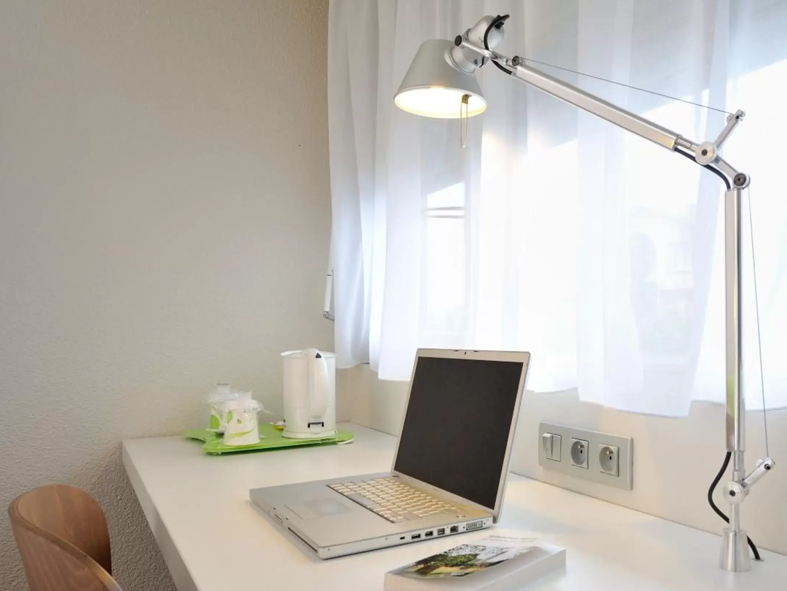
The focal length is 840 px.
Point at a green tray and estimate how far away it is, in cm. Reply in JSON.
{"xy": [265, 441], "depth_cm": 180.8}
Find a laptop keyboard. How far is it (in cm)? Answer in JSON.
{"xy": [396, 499], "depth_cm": 123.0}
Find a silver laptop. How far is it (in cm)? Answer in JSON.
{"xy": [423, 462], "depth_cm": 131.1}
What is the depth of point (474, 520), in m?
1.138
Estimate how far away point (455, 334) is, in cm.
158.6
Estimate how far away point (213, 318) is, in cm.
207.6
